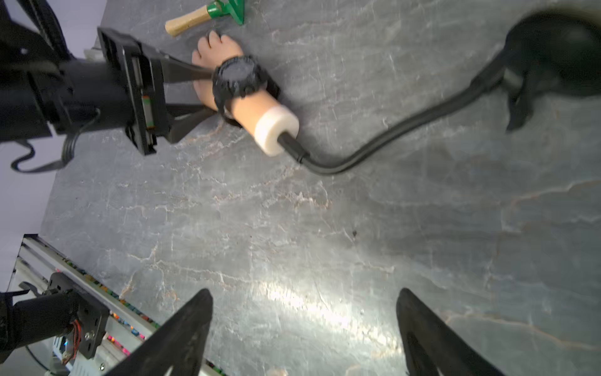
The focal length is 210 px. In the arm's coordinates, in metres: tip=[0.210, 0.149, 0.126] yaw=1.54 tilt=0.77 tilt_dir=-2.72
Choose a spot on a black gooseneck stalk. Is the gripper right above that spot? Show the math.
Black gooseneck stalk: at (390, 136)
Where the gripper would land: (352, 265)
Error right in the image: about 0.042 m
Error up in the image: about 0.114 m
Image right, in the arm's axes = (cos(yaw), sin(yaw)) = (cos(1.54), sin(1.54)) = (0.031, 1.000)
Image up, in the arm's axes = (-sin(yaw), cos(yaw)) = (-1.000, 0.031)
Move = error right * image right + error up * image up = 0.042 * (0.031, 1.000) + 0.114 * (-1.000, 0.031) = (-0.113, 0.046) m
Goal = tip + move = (0.210, 0.149) + (-0.113, 0.046) = (0.097, 0.195) m
Length of the move = sqrt((-0.113)^2 + 0.046^2) = 0.122 m
Lined up (within 0.02 m)? 0.122 >= 0.02, so no
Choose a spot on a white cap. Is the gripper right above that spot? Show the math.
White cap: at (276, 129)
Where the gripper would land: (352, 265)
Error right in the image: about -0.065 m
Error up in the image: about 0.125 m
Image right, in the arm's axes = (cos(yaw), sin(yaw)) = (cos(1.54), sin(1.54)) = (0.031, 1.000)
Image up, in the arm's axes = (-sin(yaw), cos(yaw)) = (-1.000, 0.031)
Move = error right * image right + error up * image up = -0.065 * (0.031, 1.000) + 0.125 * (-1.000, 0.031) = (-0.127, -0.061) m
Goal = tip + move = (0.210, 0.149) + (-0.127, -0.061) = (0.083, 0.088) m
Length of the move = sqrt((-0.127)^2 + (-0.061)^2) = 0.141 m
Lined up (within 0.02 m)? 0.141 >= 0.02, so no
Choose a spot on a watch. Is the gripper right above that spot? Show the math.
Watch: at (239, 76)
Where the gripper would land: (352, 265)
Error right in the image: about -0.101 m
Error up in the image: about 0.180 m
Image right, in the arm's axes = (cos(yaw), sin(yaw)) = (cos(1.54), sin(1.54)) = (0.031, 1.000)
Image up, in the arm's axes = (-sin(yaw), cos(yaw)) = (-1.000, 0.031)
Move = error right * image right + error up * image up = -0.101 * (0.031, 1.000) + 0.180 * (-1.000, 0.031) = (-0.183, -0.095) m
Goal = tip + move = (0.210, 0.149) + (-0.183, -0.095) = (0.027, 0.054) m
Length of the move = sqrt((-0.183)^2 + (-0.095)^2) = 0.206 m
Lined up (within 0.02 m)? 0.206 >= 0.02, so no
